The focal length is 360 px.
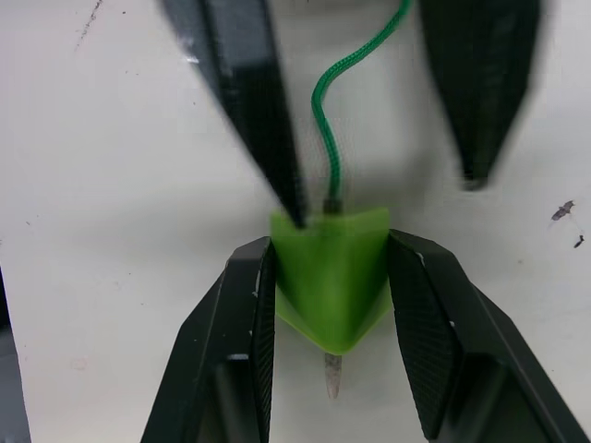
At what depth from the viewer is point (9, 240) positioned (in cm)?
10.9

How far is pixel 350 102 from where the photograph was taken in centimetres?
10.6

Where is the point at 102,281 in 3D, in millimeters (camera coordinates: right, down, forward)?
(-58, 19, 107)

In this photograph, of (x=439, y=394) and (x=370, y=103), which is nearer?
(x=439, y=394)

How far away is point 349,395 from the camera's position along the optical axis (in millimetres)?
96

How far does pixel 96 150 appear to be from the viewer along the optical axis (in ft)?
0.36

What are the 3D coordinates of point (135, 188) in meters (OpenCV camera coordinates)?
(-0.049, -0.009, 0.109)

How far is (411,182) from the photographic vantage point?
0.339ft

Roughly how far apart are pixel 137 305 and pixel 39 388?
0.04 metres

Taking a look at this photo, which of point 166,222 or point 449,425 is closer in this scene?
point 449,425

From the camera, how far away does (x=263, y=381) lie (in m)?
0.07

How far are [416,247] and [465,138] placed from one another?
25 mm

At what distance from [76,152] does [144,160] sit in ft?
0.07

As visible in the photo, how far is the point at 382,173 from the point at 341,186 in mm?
13

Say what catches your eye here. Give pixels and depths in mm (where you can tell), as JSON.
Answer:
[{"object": "light green block", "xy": [331, 268], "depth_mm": 86}, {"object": "green lace", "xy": [325, 138]}]

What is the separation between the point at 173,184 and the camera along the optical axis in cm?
10.8

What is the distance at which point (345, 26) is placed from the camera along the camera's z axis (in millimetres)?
107
